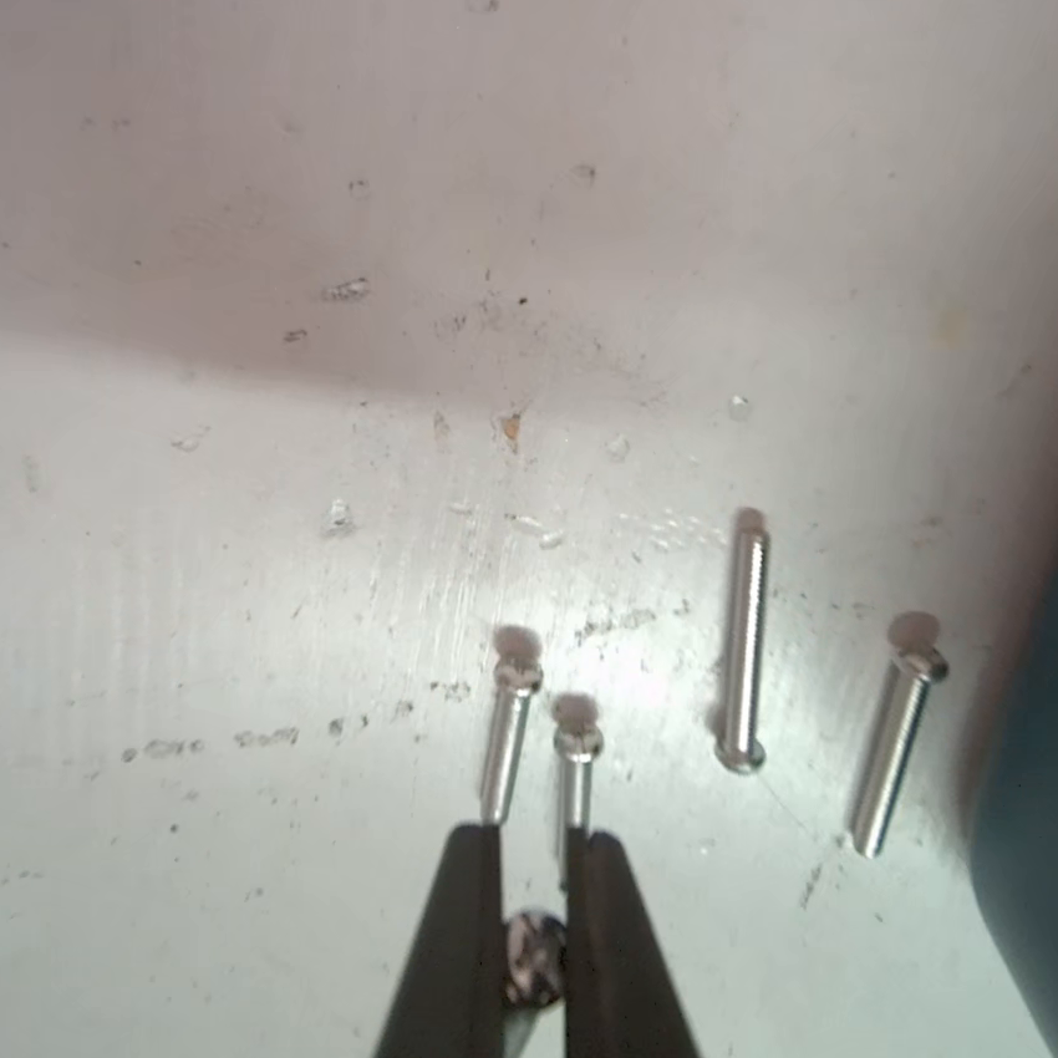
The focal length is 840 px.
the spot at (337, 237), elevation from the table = 0 mm
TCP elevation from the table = 62 mm
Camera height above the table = 141 mm
